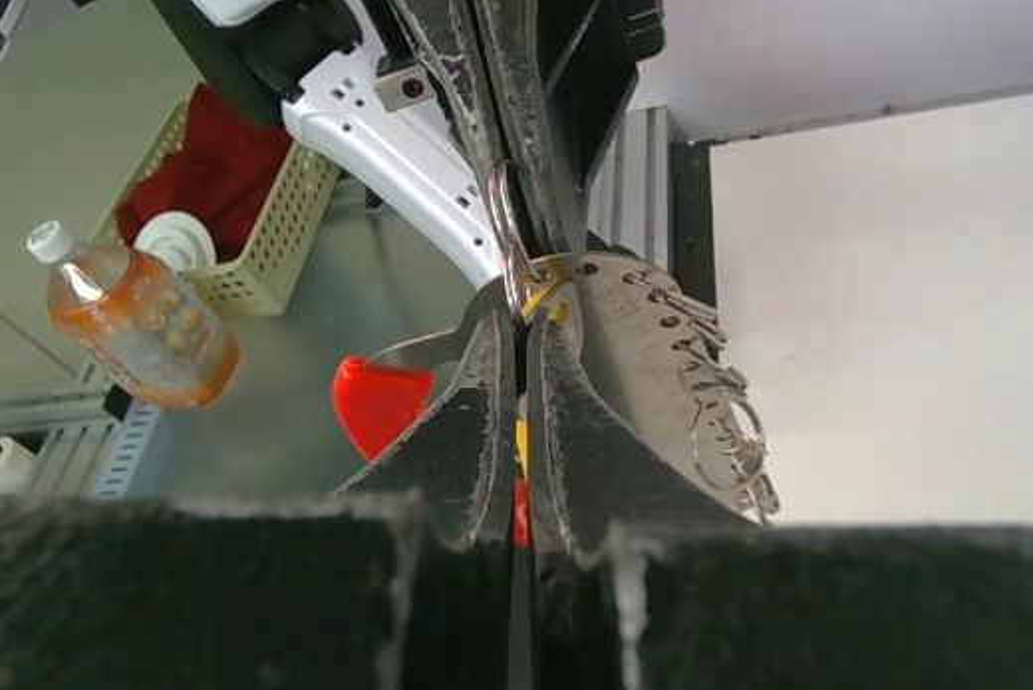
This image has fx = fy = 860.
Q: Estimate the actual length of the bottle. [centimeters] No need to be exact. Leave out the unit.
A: 20
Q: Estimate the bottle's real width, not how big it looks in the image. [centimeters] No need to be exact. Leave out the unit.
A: 9
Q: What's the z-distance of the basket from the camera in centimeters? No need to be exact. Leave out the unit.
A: 77
